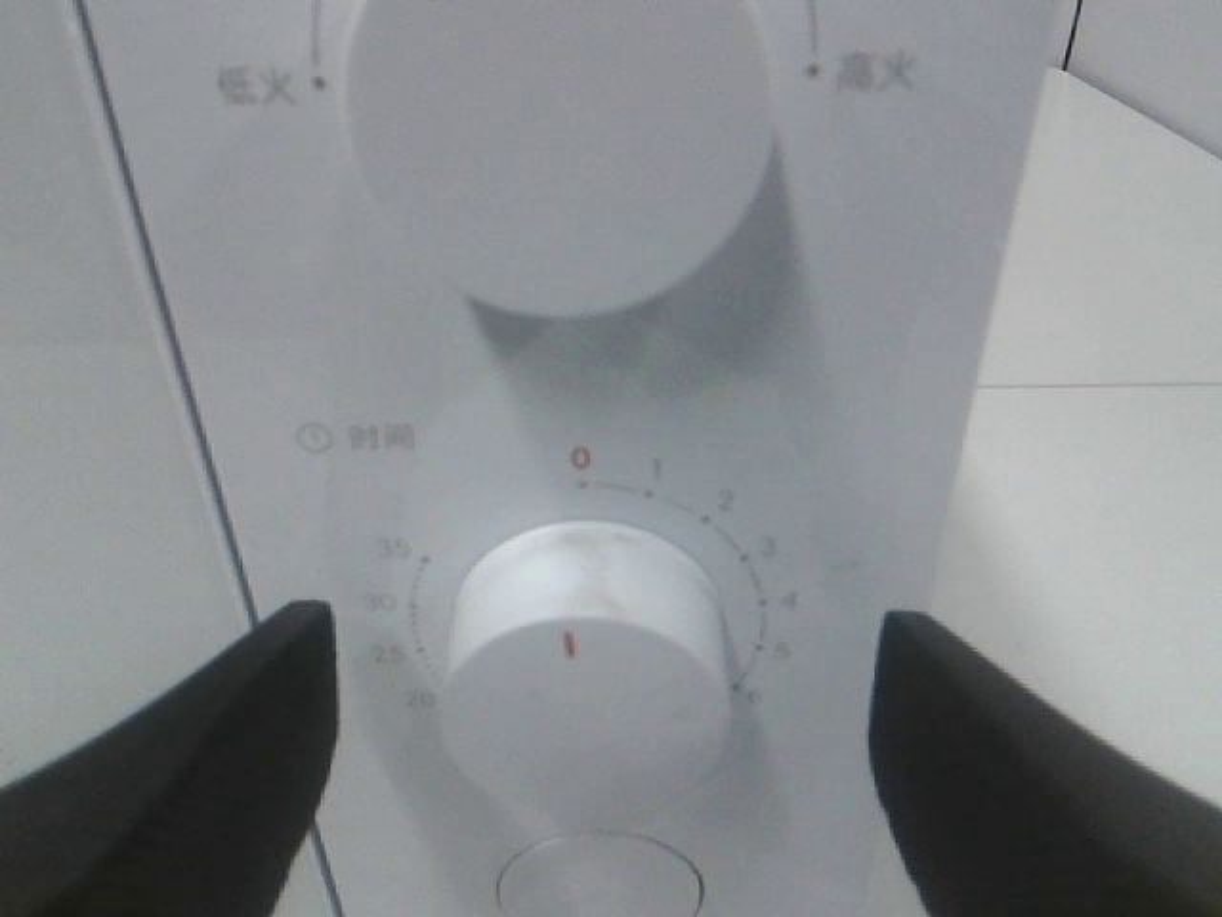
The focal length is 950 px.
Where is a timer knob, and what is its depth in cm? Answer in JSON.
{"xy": [594, 679], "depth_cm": 11.5}
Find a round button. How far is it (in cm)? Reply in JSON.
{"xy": [598, 881], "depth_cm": 16.3}
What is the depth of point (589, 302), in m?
0.090
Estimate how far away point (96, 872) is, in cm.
6.5
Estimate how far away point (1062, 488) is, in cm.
33.0
